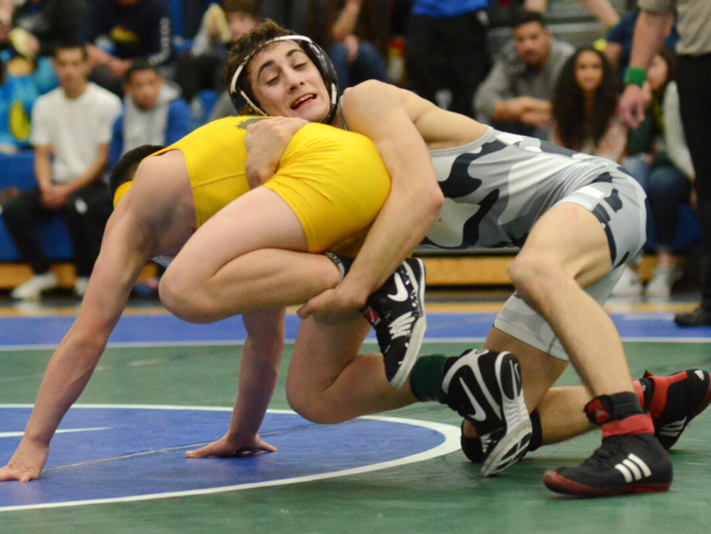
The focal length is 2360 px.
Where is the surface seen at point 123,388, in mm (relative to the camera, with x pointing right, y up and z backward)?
(-788, -413, -8029)

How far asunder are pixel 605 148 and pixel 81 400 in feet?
20.8

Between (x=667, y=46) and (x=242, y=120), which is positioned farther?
(x=667, y=46)

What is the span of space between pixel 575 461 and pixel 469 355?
566 millimetres

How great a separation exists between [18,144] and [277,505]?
1299 cm

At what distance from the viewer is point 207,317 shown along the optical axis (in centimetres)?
501

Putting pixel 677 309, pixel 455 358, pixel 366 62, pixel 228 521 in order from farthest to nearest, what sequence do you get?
pixel 366 62 → pixel 677 309 → pixel 455 358 → pixel 228 521

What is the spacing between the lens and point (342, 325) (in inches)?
214

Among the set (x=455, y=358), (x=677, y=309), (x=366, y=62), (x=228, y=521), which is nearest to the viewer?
(x=228, y=521)

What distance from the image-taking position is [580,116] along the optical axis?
13.4 metres

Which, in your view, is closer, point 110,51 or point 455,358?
point 455,358

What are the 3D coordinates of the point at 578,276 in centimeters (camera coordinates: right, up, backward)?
(46, -2, -492)

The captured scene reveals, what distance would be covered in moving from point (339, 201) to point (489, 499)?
2.61 feet

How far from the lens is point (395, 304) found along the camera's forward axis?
505 cm

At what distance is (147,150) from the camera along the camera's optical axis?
5.64 meters

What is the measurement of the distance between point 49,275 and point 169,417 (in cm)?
866

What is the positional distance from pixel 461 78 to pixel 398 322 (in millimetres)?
9976

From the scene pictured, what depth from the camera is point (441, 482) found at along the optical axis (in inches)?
194

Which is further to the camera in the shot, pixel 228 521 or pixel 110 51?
pixel 110 51

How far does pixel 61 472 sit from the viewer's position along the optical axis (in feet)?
17.3

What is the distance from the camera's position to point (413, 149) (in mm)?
5103

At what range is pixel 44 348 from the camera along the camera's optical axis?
400 inches

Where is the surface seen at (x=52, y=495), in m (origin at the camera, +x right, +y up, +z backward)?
(-0.61, -0.46, -4.78)
